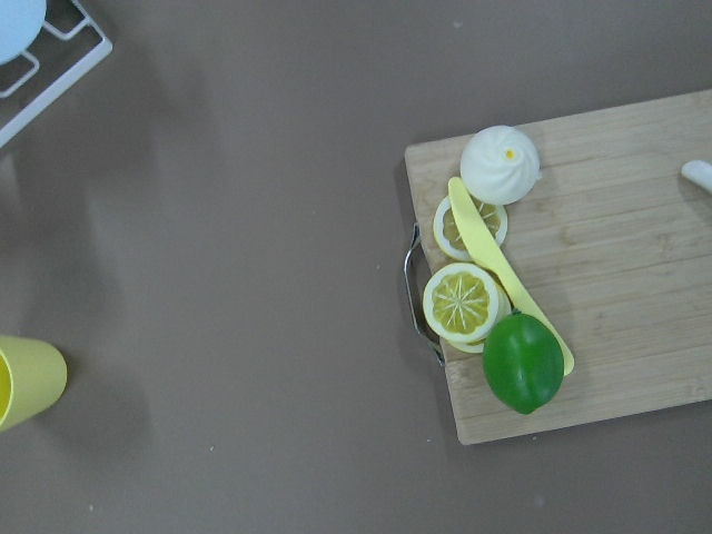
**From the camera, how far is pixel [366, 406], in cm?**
40.3 centimetres, roughly.

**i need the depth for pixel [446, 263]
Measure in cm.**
Roughly 39.8 centimetres from the viewpoint.

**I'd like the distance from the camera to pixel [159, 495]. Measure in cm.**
Depth: 40.0 centimetres.

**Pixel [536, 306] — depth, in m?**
0.383 metres, roughly.

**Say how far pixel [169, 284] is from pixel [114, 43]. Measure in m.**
approx 0.215 metres

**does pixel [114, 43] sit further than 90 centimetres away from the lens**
No

